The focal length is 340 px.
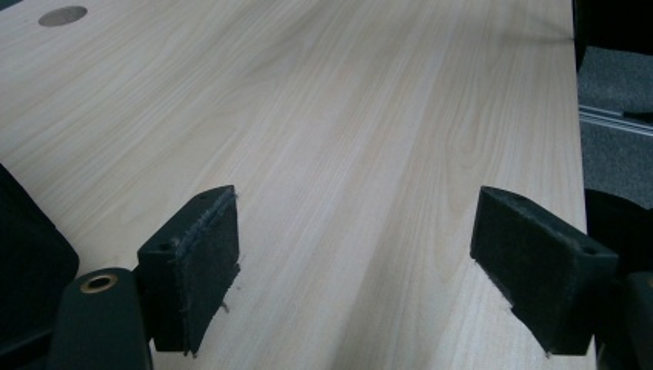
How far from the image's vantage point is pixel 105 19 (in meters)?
0.366

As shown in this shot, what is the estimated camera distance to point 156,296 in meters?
0.067

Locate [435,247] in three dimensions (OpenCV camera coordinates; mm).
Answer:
(59, 34, 181)

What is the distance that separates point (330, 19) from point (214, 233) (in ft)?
1.071

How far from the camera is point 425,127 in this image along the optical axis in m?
0.241

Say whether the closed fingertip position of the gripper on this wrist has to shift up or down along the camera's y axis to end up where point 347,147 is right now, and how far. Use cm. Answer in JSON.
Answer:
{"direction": "up", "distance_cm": 3.4}

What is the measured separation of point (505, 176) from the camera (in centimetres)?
21.0

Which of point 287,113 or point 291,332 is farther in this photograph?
point 287,113

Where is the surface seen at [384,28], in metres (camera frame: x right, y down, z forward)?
(0.057, -0.156, 0.332)

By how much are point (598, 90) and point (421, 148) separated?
1.506m

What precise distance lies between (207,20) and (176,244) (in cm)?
35.8

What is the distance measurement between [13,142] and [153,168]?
0.389 feet

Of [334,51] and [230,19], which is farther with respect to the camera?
[230,19]

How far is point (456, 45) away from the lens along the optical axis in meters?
0.307

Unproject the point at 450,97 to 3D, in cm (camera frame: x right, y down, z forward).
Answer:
(9.7, -6.8, 26.1)

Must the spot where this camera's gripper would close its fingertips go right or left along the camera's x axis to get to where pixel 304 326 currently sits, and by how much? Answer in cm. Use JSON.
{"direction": "left", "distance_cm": 2.0}

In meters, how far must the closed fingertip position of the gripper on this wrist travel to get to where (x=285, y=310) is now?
0.079

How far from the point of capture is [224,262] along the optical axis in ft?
0.285

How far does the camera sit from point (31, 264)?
5.58 inches

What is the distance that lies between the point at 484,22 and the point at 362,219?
0.268 meters

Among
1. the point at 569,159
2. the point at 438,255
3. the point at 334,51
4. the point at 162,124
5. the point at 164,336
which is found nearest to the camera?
the point at 164,336

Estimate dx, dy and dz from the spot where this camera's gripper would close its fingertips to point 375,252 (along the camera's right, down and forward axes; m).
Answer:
(0.017, 0.029, 0.068)

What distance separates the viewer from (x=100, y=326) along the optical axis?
5.3 cm

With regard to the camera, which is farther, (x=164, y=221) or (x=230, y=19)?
(x=230, y=19)

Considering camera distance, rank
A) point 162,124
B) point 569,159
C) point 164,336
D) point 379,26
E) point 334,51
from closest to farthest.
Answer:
point 164,336 < point 569,159 < point 162,124 < point 334,51 < point 379,26

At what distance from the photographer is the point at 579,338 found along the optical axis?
6.9cm

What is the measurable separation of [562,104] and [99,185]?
1.100 feet
